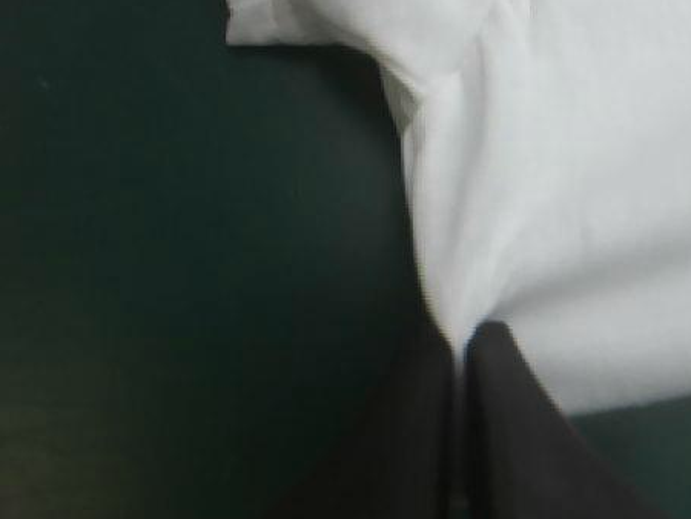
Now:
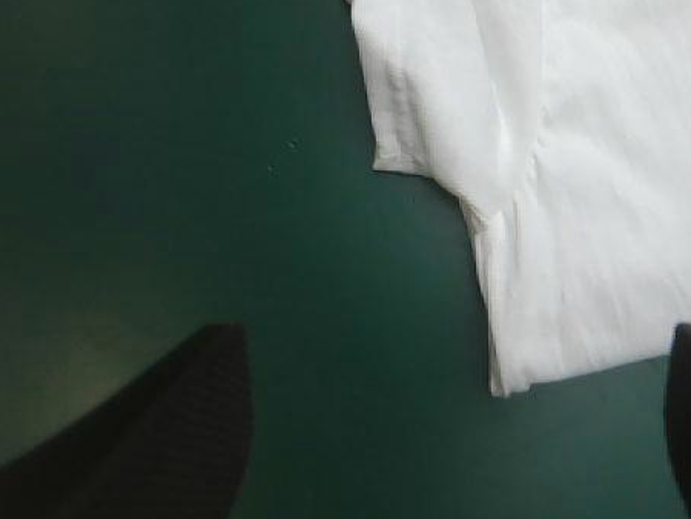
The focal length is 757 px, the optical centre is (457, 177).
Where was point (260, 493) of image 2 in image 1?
out of view
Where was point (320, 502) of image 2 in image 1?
out of view
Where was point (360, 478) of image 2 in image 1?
out of view
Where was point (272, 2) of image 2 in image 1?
out of view
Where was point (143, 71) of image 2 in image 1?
out of view
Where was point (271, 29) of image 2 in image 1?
out of view
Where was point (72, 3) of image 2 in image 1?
out of view
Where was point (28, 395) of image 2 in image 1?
out of view
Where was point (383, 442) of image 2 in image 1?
out of view
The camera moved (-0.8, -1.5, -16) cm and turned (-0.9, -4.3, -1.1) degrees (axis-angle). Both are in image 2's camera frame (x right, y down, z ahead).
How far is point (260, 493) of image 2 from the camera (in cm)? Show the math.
In image 1: out of view, so can't triangulate
Depth ≈ 31.0 cm
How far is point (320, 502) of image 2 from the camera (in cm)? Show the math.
In image 1: out of view, so can't triangulate
Depth ≈ 30.9 cm
